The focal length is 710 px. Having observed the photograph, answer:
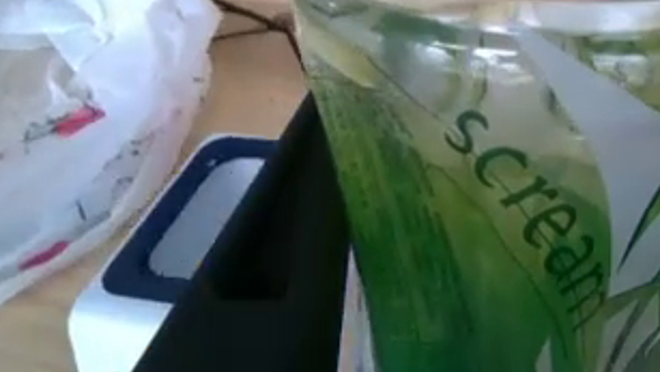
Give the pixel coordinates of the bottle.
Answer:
[536,158]

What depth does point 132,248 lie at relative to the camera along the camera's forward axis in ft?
0.938

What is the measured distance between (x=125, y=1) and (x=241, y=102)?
110 mm

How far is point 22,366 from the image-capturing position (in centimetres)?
33.3

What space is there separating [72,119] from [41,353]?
0.719 ft

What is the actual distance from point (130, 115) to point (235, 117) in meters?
0.090

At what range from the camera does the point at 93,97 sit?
52.1 centimetres

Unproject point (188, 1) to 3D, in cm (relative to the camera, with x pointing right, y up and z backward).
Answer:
(-9.3, 12.5, -49.2)

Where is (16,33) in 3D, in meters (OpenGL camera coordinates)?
(-0.219, 0.111, -0.549)

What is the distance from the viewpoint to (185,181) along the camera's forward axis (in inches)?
12.26

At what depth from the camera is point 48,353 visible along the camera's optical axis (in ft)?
1.103

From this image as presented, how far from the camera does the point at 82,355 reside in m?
0.275

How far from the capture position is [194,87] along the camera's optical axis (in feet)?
1.500

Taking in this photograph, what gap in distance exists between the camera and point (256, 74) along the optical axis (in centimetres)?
54.7
